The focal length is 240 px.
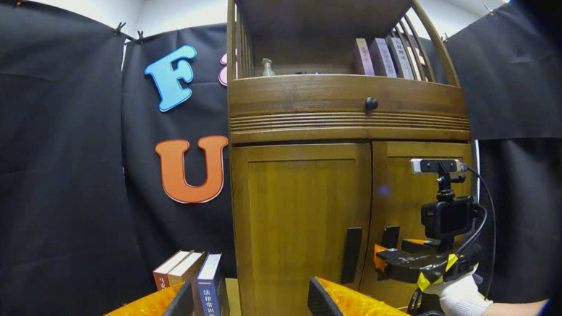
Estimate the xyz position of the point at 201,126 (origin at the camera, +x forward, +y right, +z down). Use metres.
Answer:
(0.918, -0.327, -0.153)

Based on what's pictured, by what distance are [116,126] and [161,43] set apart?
0.530 m

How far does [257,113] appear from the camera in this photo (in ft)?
1.447

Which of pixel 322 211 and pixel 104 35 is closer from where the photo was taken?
pixel 322 211

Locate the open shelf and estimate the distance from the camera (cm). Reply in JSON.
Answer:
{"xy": [325, 45], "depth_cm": 83.1}

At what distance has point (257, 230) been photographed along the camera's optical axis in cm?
44.3

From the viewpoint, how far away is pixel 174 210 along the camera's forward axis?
2.928 feet

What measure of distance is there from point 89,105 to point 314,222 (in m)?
0.943

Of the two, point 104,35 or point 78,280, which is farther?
point 104,35

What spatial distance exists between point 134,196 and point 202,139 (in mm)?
433

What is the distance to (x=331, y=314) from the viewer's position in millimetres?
96

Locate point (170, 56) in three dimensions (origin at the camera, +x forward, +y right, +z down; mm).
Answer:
(922, -504, -576)

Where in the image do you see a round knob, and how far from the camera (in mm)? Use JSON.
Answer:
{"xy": [370, 103], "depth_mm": 429}

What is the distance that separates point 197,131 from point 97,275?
0.797 m

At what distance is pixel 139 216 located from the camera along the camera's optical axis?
0.877 meters

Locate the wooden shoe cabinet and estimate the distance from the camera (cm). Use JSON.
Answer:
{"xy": [347, 122], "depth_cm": 43.7}

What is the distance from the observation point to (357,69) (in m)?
0.772

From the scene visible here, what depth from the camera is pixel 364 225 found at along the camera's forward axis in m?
0.436

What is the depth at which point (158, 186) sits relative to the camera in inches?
35.09

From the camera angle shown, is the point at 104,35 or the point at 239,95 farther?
the point at 104,35
